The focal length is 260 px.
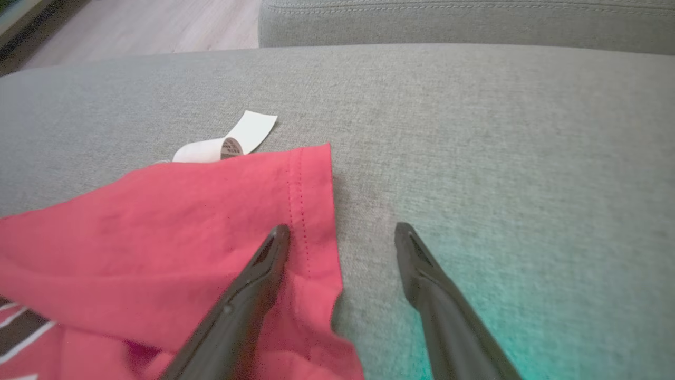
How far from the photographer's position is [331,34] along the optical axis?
0.303m

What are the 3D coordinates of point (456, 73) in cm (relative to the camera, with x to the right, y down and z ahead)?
(6.5, -7.6, 14.1)

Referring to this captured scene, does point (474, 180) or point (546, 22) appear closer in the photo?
point (474, 180)

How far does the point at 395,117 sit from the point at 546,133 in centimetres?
6.6

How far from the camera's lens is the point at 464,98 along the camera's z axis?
0.424ft

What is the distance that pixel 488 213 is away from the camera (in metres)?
0.097

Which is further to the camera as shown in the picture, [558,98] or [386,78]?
[386,78]

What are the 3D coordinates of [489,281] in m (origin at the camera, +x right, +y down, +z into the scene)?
(0.051, 0.024, 0.087)

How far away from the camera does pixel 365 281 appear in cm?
9.5

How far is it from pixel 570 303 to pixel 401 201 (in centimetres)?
6.4

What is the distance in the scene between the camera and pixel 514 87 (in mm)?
128

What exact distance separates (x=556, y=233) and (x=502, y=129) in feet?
0.170

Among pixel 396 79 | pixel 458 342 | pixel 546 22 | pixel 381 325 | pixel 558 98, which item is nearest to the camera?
pixel 458 342

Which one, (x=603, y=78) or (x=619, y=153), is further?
(x=603, y=78)

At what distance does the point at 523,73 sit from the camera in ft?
0.433

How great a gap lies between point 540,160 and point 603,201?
0.026 m

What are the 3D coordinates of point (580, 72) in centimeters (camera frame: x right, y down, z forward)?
(12.3, -7.0, 12.6)

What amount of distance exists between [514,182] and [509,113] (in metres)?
0.040

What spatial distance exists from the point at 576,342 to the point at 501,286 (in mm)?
25

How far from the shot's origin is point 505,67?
137 mm

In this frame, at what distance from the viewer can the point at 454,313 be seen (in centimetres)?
6.8

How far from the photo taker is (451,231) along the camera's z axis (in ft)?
0.318

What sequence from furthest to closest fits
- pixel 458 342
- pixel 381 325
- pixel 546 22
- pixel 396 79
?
pixel 546 22 → pixel 396 79 → pixel 381 325 → pixel 458 342
